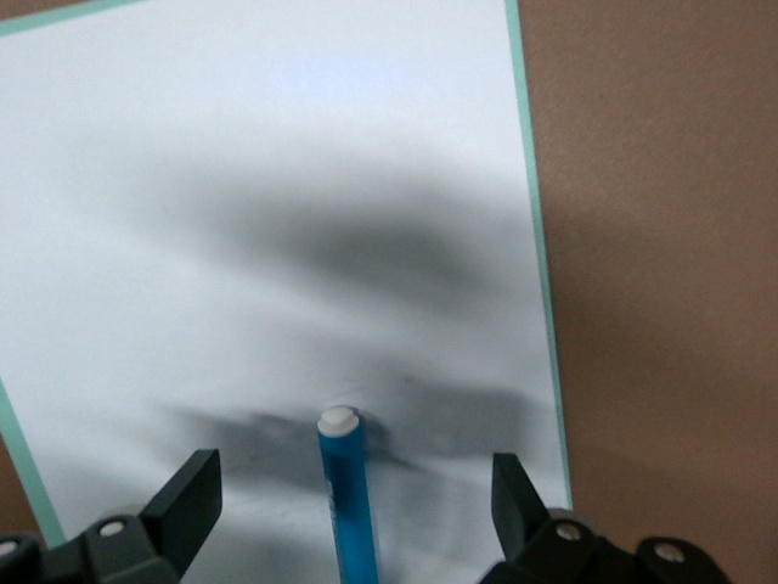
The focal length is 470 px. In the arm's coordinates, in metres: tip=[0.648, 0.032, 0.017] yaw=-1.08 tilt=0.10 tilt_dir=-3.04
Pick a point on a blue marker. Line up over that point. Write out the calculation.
Blue marker: at (342, 443)
Spot straight below the gripper: (363, 450)
Offset right in the image ≈ -0.007 m
Offset up in the image ≈ 0.005 m
Image right, in the arm's axes = (cos(yaw), sin(yaw)) = (cos(-1.08), sin(-1.08)) = (0.471, -0.882)
Image up, in the arm's axes = (-sin(yaw), cos(yaw)) = (0.882, 0.471)
Move = offset right · image right + offset up · image up = -0.007 · (0.471, -0.882) + 0.005 · (0.882, 0.471) = (0.001, 0.009) m
Target = tip + move = (0.648, 0.032) + (0.001, 0.009) = (0.649, 0.041) m
Length of the move = √(0.001² + 0.009²) = 0.009 m
Already lined up (within 0.02 m)? 0.009 < 0.02, so yes
